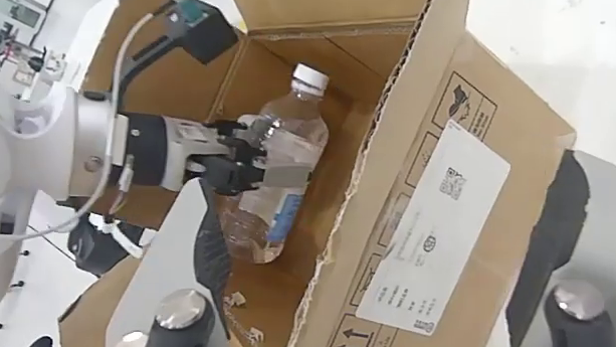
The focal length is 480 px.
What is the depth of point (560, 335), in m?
0.079
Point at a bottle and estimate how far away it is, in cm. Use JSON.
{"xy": [245, 214], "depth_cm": 42.0}
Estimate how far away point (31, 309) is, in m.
3.623
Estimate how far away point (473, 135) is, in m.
0.297
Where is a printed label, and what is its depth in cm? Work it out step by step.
Position in the image: (411, 289)
Endpoints: (393, 325), (480, 142)
Span in the image = √((480 − 393)² + (325 − 142)²) = 203 px
Actual span ≈ 12.6 cm
Depth = focal length × actual span ÷ span in the image = 480 × 12.6 ÷ 203 = 29.8 cm
